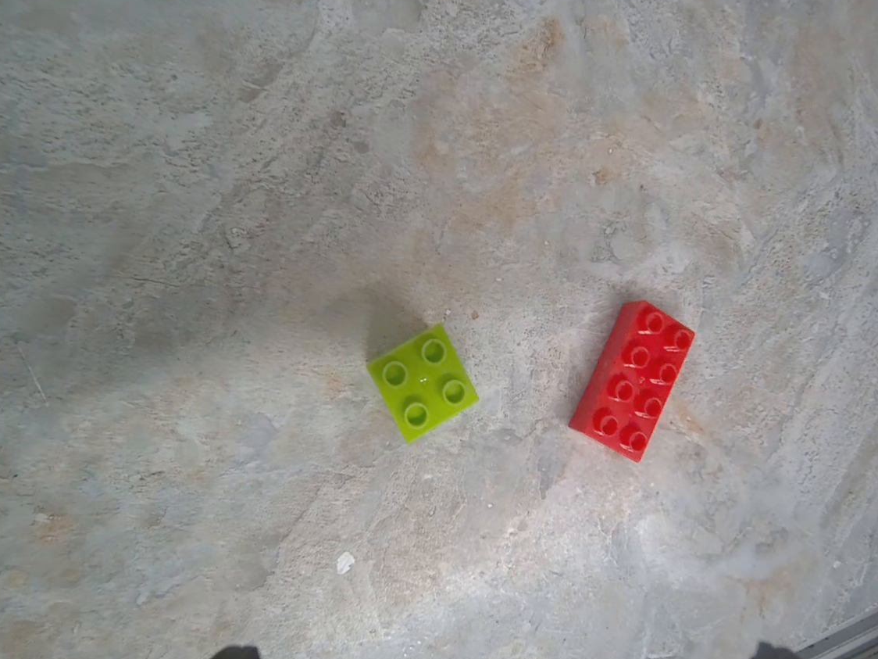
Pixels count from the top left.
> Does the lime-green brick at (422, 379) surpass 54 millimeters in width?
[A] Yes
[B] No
B
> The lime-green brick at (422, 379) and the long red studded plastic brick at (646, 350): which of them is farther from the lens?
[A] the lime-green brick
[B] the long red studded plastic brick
B
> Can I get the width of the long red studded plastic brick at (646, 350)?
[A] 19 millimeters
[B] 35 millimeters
B
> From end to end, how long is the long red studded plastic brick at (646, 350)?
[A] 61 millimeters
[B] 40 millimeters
A
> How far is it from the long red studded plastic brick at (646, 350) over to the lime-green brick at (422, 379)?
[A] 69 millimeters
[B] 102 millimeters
B
